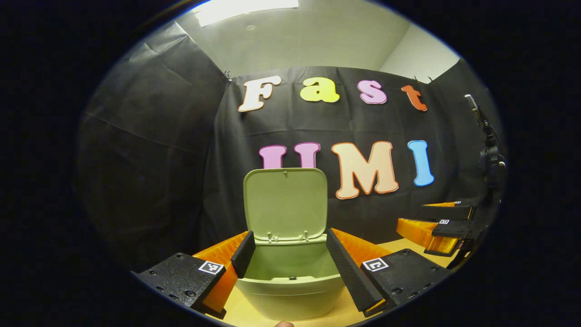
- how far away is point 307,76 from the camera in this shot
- 78.3 centimeters
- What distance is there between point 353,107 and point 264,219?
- 77.4 centimeters
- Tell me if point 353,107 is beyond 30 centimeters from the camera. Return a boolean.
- True
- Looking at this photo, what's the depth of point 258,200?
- 32.0 centimeters
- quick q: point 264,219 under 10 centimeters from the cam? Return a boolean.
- False
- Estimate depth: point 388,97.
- 66.5 centimeters
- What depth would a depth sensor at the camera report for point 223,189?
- 76.1 centimeters
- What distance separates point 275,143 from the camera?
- 74.9 centimeters
